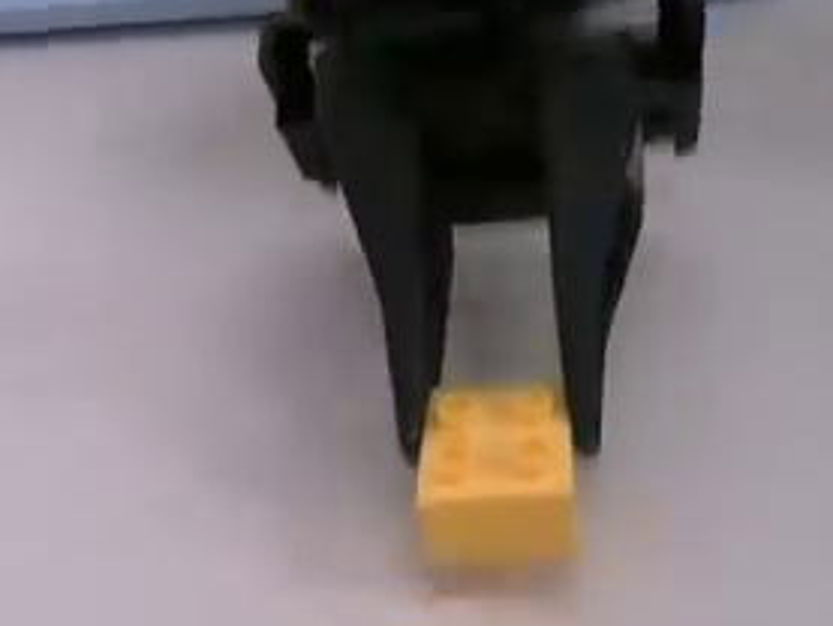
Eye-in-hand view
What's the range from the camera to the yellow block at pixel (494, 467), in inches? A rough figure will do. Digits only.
10

